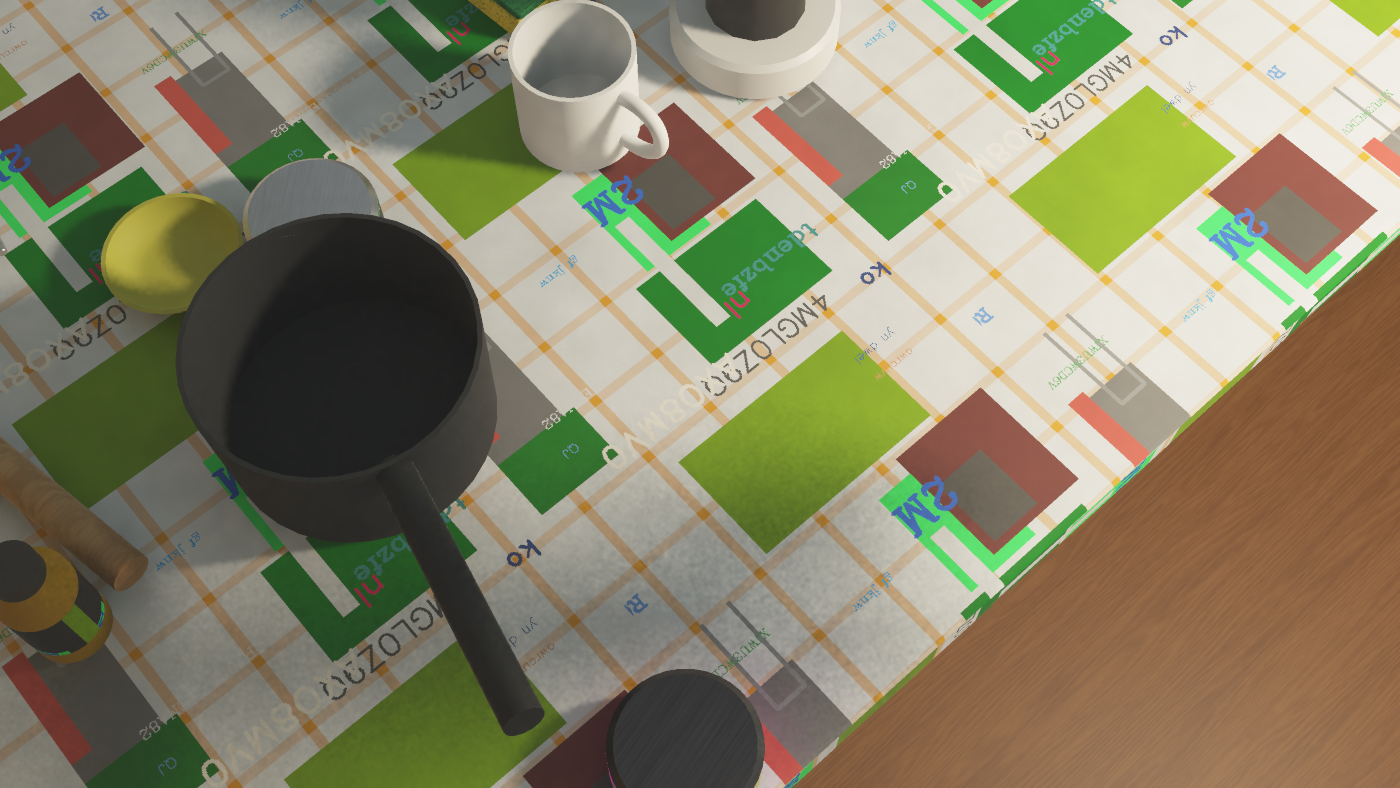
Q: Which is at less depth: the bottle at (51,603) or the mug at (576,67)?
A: The bottle is closest.
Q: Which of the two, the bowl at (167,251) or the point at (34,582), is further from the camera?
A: The bowl at (167,251), by depth.
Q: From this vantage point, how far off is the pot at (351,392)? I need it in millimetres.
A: About 975 millimetres from the camera.
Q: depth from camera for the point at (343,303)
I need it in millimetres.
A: About 1003 millimetres from the camera.
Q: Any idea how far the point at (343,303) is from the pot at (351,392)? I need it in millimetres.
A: That's roughly 63 millimetres.
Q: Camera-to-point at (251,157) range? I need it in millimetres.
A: Around 1057 millimetres.
